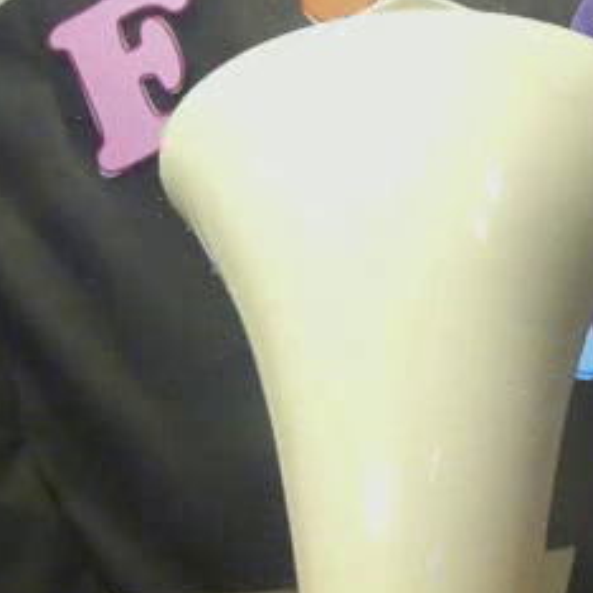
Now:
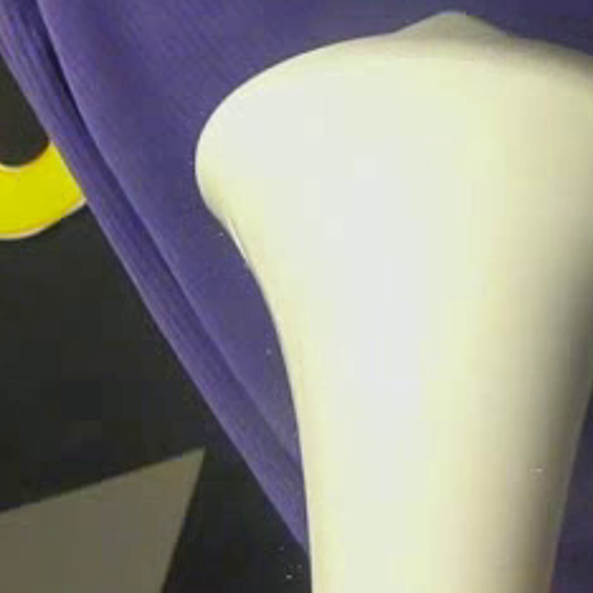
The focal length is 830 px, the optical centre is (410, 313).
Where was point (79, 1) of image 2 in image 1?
out of view
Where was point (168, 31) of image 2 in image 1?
out of view
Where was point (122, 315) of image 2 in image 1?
hidden
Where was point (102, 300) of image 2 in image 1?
hidden
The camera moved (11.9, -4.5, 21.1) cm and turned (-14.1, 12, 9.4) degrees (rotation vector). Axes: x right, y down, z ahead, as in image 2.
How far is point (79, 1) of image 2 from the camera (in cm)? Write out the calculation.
Same point in image 1: out of view, so can't triangulate
Estimated depth ≈ 20.2 cm
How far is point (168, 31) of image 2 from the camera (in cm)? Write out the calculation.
Same point in image 1: out of view, so can't triangulate
Estimated depth ≈ 20.4 cm
